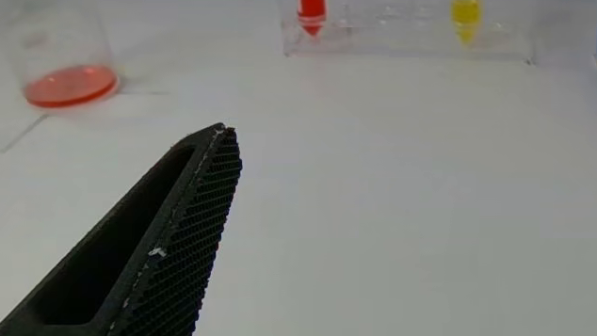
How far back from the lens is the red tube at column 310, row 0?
58.3 cm
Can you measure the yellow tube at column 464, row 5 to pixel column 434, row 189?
22.3 cm
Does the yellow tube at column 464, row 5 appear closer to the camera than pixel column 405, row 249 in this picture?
no
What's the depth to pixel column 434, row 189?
40.2 cm
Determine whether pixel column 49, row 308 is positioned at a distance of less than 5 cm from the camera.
no
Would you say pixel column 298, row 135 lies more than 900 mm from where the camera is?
no
